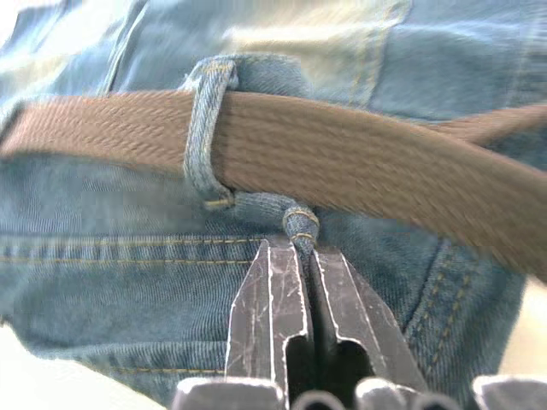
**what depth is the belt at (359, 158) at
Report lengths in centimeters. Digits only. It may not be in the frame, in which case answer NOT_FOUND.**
9.1

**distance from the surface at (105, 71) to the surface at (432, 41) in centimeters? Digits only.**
21.5

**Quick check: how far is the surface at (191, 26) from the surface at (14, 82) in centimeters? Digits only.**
20.6

